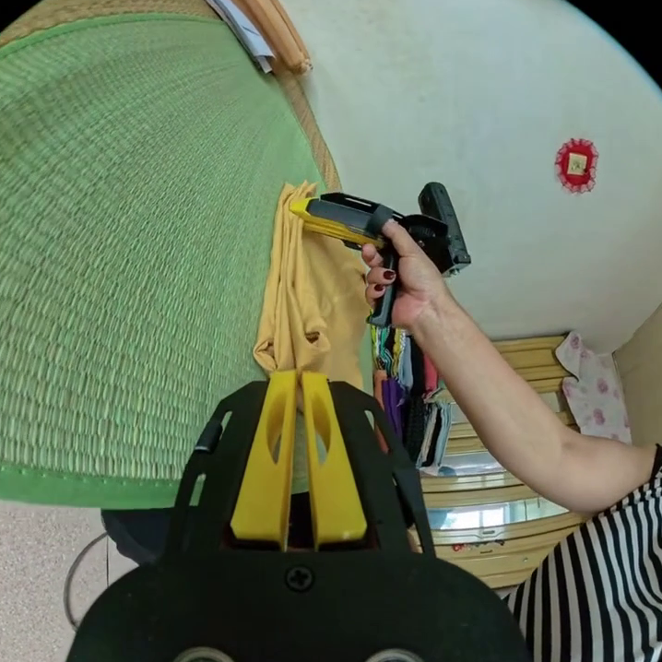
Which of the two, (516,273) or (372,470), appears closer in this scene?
(372,470)

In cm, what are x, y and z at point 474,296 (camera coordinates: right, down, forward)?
(92.8, -25.3, 156.8)

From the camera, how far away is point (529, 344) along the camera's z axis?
6.162 feet

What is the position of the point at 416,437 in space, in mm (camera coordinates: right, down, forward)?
(493, 573, 1331)

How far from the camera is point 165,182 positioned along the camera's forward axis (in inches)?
5.87

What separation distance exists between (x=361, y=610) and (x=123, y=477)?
0.389 feet

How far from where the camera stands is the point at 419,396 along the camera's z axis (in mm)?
1579

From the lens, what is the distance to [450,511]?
4.810 feet

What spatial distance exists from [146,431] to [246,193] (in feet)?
0.875

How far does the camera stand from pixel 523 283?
1.372 meters

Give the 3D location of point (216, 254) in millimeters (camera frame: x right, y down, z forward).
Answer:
(-93, -67, 201)

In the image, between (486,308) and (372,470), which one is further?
(486,308)

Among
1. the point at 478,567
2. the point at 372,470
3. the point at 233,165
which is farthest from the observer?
the point at 478,567

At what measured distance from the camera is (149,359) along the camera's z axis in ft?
0.391

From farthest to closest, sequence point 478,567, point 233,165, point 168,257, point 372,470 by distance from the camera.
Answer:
point 478,567 → point 233,165 → point 168,257 → point 372,470

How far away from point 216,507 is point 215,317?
6.10 inches

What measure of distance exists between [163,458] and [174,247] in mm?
136

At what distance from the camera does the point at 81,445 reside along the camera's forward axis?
0.224 feet

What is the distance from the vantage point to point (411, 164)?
2.854 ft

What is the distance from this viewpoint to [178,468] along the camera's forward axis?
11.7cm

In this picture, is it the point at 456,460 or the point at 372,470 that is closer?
the point at 372,470

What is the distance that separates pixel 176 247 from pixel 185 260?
12 mm

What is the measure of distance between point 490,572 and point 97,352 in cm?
233.6
